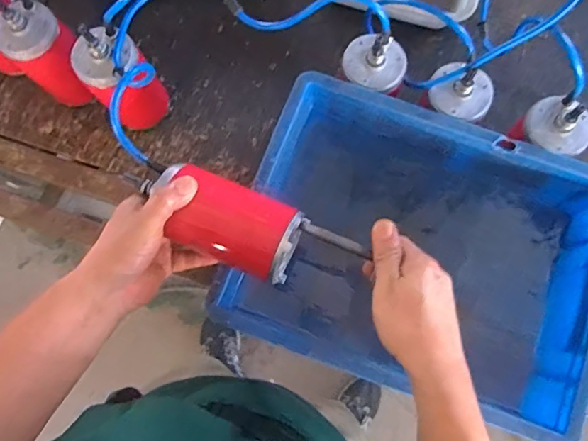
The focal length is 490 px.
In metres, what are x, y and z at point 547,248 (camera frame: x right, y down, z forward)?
(0.321, 0.035, 0.605)

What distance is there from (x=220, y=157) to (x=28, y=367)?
0.370 metres

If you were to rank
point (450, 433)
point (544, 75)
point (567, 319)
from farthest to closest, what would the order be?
point (544, 75), point (567, 319), point (450, 433)

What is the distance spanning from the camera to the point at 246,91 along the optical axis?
728mm

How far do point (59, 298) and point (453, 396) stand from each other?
13.11 inches

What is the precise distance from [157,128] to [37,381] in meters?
0.396

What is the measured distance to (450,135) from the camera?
0.547m

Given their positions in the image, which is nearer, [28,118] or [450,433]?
[450,433]

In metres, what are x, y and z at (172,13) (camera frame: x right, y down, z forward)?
(-0.182, -0.312, 0.752)

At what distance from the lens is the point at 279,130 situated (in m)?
0.556

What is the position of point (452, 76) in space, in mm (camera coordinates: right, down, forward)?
(177, -162, 540)

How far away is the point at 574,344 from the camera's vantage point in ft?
1.686

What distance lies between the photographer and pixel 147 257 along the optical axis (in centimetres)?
46.0

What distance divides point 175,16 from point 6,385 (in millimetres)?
561

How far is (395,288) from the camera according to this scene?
414mm

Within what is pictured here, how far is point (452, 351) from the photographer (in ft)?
1.283

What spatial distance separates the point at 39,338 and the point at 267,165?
269 millimetres

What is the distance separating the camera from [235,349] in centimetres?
135.9

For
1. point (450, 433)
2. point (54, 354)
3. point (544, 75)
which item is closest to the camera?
point (450, 433)

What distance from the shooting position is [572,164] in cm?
52.8

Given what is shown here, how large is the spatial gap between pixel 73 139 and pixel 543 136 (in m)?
0.618

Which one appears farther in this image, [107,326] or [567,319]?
[567,319]

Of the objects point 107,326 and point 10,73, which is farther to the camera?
point 10,73
